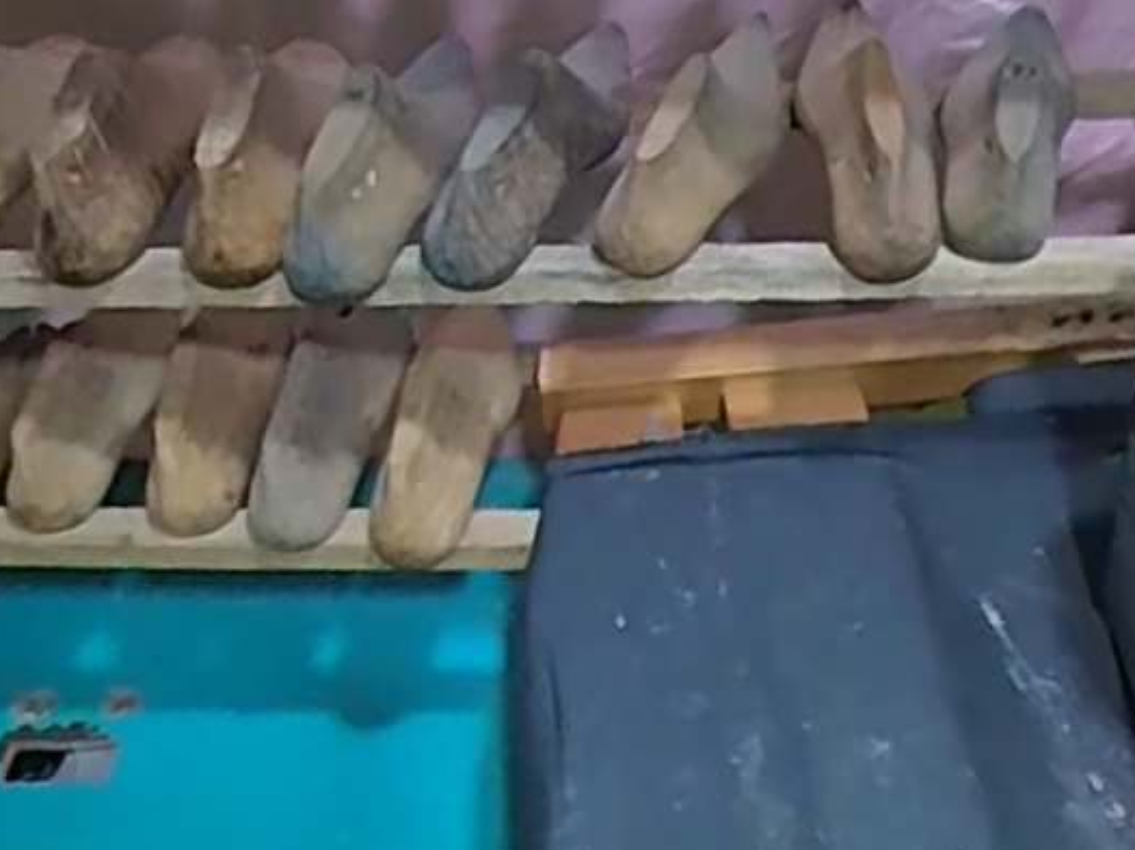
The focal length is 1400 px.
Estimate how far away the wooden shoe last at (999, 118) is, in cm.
75.5
